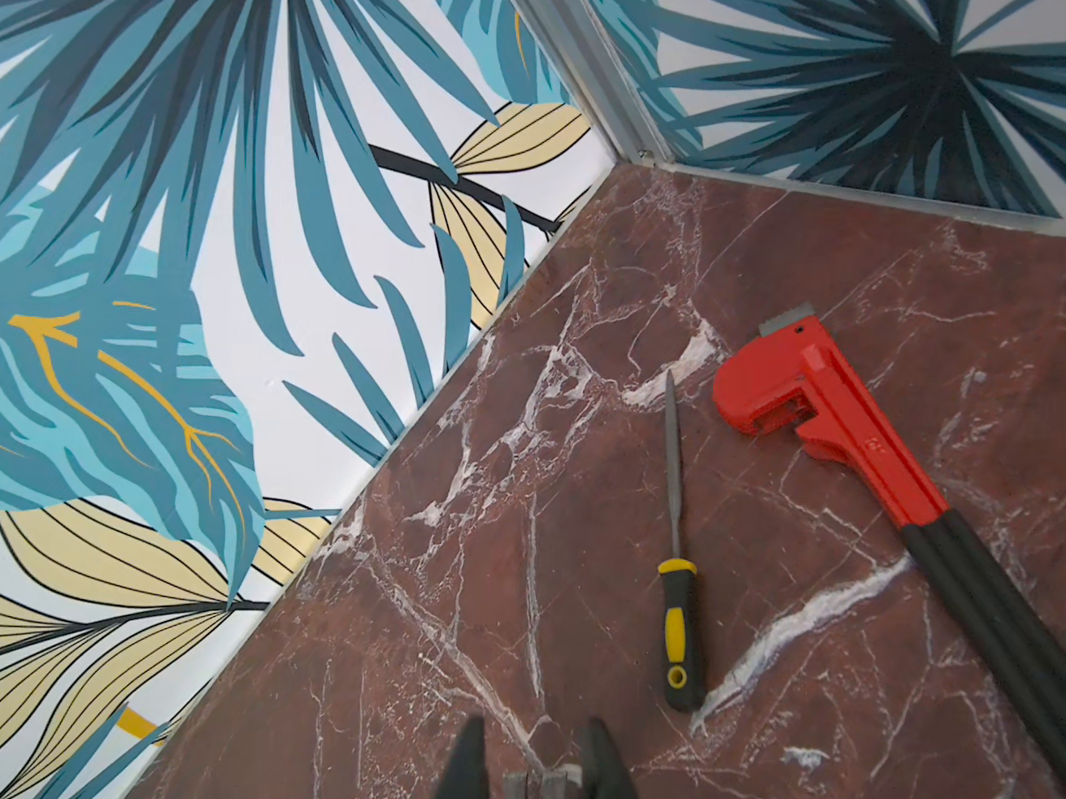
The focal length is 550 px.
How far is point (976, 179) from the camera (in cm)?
29.8
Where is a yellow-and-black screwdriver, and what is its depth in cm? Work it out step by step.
Position in the image: (676, 571)
Endpoints: (667, 371), (686, 712)
Size in pixels = √((686 − 667)² + (712 − 371)²) = 342 px
Real size ≈ 17.5 cm
Distance from the camera = focal length × real size / size in pixels = 550 × 17.5 / 342 = 28.1 cm
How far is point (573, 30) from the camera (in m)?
0.422
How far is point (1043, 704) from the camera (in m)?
0.165
